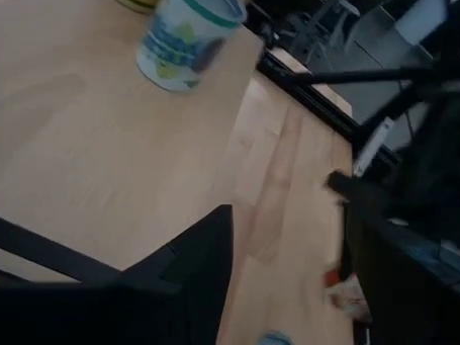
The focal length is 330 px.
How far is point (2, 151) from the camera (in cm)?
17.4
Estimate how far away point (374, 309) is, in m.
0.086
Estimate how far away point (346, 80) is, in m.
0.698
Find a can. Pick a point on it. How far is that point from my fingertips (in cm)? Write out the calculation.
Where the fingertips would meet: at (295, 223), depth: about 11.0 cm
Can: at (200, 14), depth: about 24.0 cm
Forward = object depth - fingertip depth = 24.0 - 11.0 = 13.0 cm
Right of the fingertips: about -5.7 cm
Down from the fingertips: about -13.0 cm
Distance = sqrt(forward^2 + right^2 + down^2) = sqrt(13.0^2 + (-5.7)^2 + (-13.0)^2) = 19.2 cm
